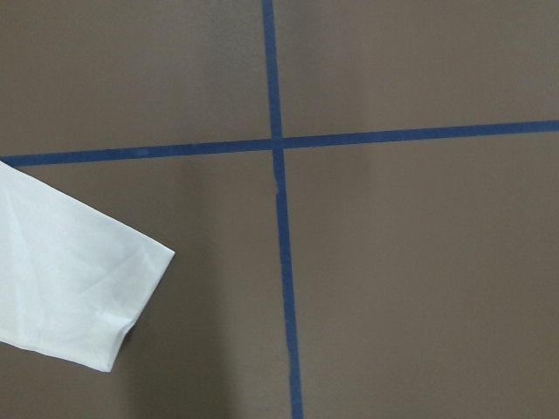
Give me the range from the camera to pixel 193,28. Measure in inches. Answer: 14.4
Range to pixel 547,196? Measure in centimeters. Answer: 36.9
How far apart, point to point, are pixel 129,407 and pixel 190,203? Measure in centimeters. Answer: 18.5
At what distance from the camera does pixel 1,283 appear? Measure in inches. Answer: 13.9
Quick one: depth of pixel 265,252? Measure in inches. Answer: 14.2
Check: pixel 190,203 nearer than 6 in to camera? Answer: no
